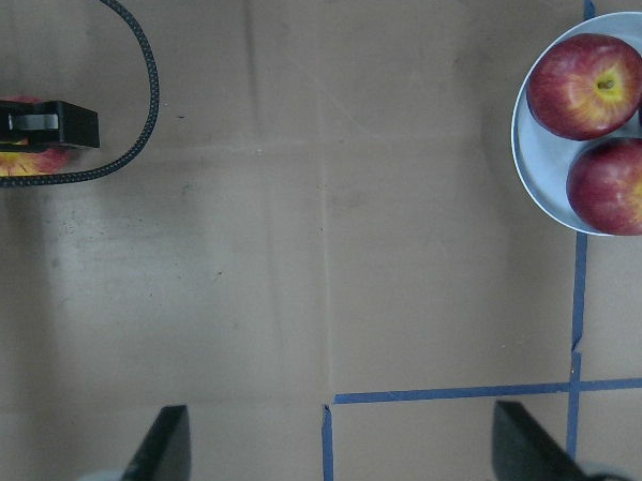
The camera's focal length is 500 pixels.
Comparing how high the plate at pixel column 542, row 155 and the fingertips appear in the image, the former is higher.
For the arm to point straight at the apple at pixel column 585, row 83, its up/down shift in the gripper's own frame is 0.148 metres up.
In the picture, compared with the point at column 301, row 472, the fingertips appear higher.
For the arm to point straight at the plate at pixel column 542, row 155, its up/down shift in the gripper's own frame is 0.100 metres up.
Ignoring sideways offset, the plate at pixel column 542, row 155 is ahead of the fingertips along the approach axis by 0.286 metres.
